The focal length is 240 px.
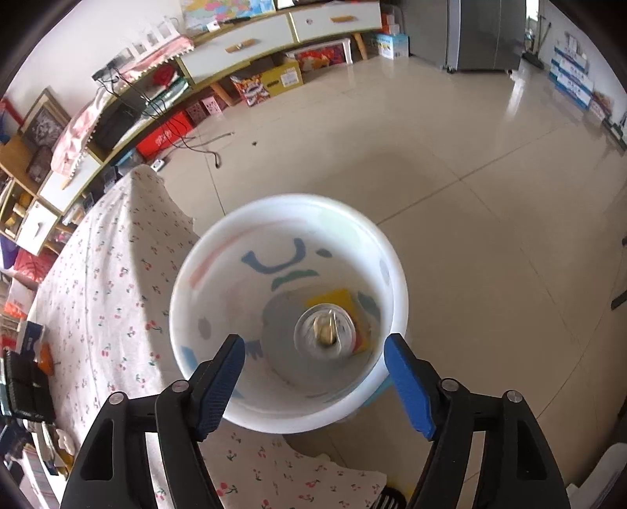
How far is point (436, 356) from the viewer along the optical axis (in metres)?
0.40

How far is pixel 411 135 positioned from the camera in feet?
2.00

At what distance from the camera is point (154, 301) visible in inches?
7.95

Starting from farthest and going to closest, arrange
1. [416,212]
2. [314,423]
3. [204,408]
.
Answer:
1. [416,212]
2. [314,423]
3. [204,408]

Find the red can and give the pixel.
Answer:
(325, 333)

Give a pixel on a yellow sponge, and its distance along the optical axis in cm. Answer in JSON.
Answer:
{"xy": [333, 300], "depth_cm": 32.4}

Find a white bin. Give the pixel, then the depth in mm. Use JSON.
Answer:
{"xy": [196, 313], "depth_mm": 199}

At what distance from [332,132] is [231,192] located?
36.8 cm

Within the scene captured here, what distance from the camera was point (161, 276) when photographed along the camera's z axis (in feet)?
0.78

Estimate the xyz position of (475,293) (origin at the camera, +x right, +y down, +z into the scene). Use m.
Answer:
(0.336, 0.036, 0.425)

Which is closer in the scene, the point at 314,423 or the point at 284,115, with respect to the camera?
the point at 314,423

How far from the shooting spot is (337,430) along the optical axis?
15.24 inches

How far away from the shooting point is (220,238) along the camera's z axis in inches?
8.19

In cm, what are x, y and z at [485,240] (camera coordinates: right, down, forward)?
(39.8, -8.3, 45.7)

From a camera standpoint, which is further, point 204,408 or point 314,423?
point 314,423

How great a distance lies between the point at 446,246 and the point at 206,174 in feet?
2.47

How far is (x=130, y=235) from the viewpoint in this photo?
22.9 centimetres

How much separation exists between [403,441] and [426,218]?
0.48m

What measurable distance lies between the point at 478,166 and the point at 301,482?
81.0cm

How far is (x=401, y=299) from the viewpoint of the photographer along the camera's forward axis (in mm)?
155
